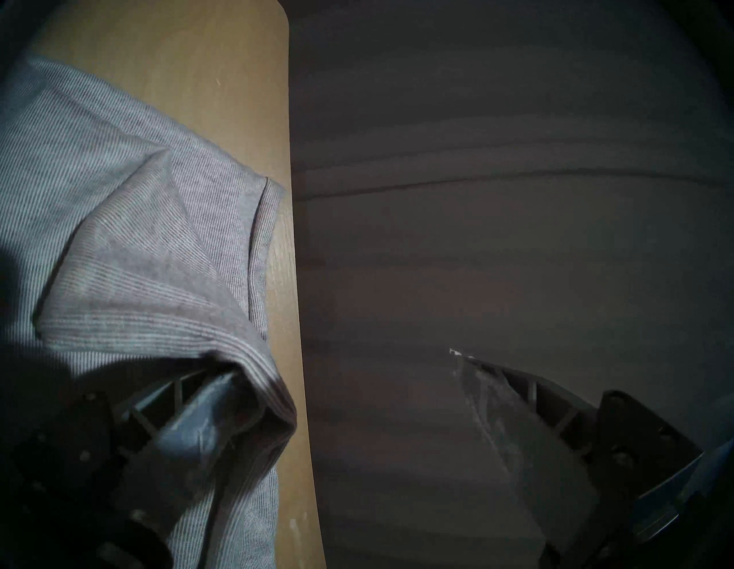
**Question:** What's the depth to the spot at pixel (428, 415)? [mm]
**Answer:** Roughly 732mm.

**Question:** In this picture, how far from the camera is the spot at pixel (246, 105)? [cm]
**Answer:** The depth is 18.7cm.

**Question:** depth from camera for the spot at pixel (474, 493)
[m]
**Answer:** Its depth is about 0.701m.

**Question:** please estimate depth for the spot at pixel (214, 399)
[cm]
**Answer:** Depth: 8.0cm.

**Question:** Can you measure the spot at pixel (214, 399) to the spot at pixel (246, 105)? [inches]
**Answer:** Somewhere around 7.9in.

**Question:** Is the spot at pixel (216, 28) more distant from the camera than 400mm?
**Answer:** no

